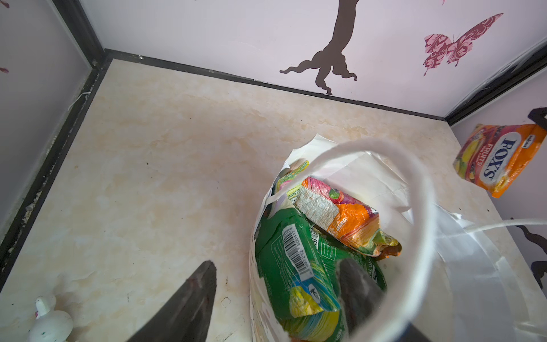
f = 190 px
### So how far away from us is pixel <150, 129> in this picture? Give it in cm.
40.8 centimeters

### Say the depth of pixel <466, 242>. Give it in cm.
18.4 centimeters

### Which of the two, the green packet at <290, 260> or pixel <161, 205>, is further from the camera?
Pixel <161, 205>

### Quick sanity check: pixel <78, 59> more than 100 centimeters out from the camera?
No

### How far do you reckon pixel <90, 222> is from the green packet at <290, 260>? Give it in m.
0.352 meters

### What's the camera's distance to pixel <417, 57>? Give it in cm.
57.6 centimeters

